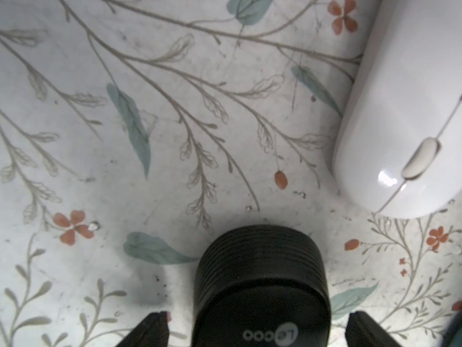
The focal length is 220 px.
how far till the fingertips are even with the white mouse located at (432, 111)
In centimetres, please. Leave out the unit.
2.0
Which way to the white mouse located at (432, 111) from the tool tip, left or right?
right
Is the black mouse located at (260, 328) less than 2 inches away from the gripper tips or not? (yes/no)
yes
